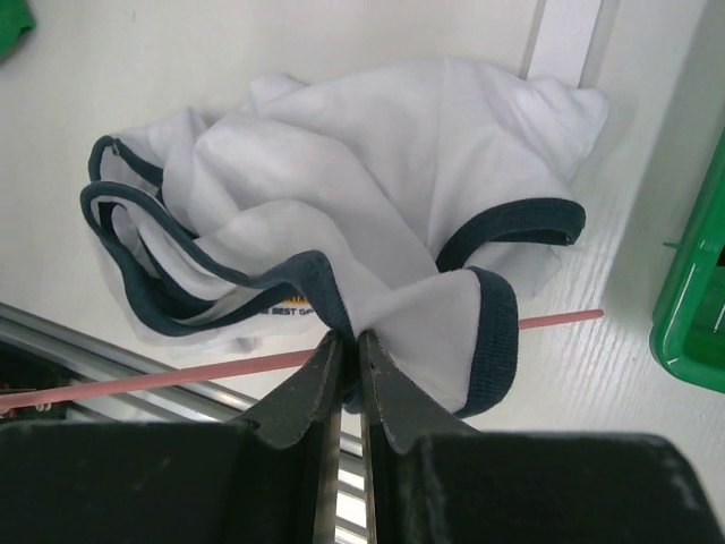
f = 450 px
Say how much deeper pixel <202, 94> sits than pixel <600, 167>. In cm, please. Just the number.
7.4
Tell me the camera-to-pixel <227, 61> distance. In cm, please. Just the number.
33.2
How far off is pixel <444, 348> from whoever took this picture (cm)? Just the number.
15.1
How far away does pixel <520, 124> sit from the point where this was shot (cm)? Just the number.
23.6
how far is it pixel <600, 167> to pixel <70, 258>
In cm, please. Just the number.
43.2
